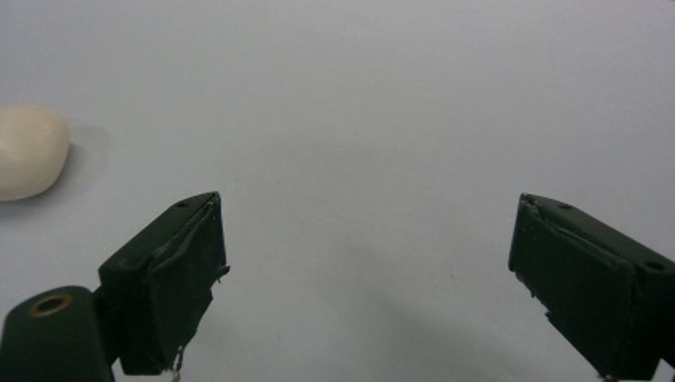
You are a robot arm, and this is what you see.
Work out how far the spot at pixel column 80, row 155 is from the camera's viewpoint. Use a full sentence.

The spot at pixel column 80, row 155 is at a depth of 175 millimeters.

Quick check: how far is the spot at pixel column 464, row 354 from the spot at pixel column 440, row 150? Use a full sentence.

The Euclidean distance from the spot at pixel column 464, row 354 to the spot at pixel column 440, row 150 measures 101 millimeters.

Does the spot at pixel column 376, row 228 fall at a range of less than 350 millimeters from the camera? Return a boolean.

true

